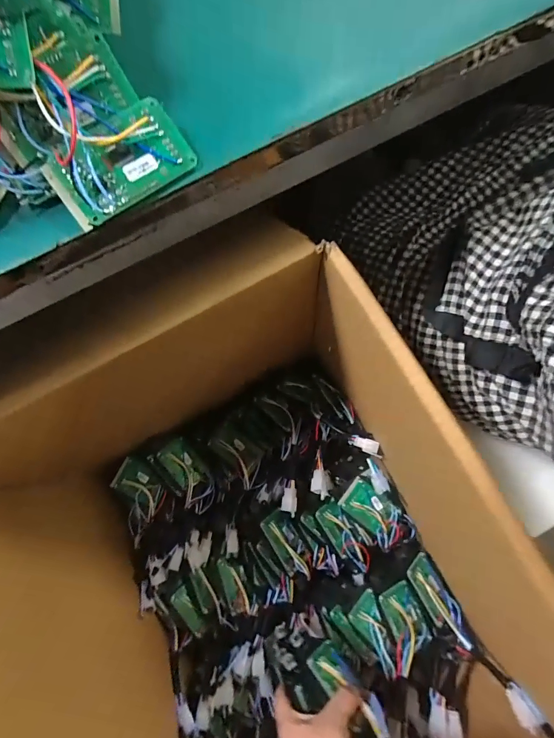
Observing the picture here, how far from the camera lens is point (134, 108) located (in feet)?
0.738

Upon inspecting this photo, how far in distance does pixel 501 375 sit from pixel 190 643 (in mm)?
589

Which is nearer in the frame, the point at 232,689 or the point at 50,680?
the point at 50,680

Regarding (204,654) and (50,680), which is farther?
(204,654)

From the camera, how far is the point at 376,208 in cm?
50.7

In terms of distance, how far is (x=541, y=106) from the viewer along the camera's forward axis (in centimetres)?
53.3

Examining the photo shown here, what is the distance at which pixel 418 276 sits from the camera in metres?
0.427

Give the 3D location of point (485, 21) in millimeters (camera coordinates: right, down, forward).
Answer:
(275, -458, 489)

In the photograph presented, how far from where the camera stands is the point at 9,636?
406 mm

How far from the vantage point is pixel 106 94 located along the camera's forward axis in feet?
0.725

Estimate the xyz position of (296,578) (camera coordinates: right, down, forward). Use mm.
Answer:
(27, 291, 513)

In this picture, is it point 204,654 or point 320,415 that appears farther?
point 204,654

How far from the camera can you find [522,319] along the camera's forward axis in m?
0.313

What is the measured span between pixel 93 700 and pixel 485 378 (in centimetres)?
64.0

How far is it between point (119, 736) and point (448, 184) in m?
0.836

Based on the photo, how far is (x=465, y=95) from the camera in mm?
283

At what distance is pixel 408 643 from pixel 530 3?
0.799m

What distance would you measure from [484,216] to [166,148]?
0.342 meters

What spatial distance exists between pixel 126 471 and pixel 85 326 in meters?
0.359

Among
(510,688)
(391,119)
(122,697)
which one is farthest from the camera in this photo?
(122,697)

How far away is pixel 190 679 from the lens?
0.552 metres

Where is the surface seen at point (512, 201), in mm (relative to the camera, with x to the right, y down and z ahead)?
(253, -180, 398)

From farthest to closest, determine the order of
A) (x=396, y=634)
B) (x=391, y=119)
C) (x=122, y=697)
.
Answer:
(x=122, y=697) → (x=396, y=634) → (x=391, y=119)
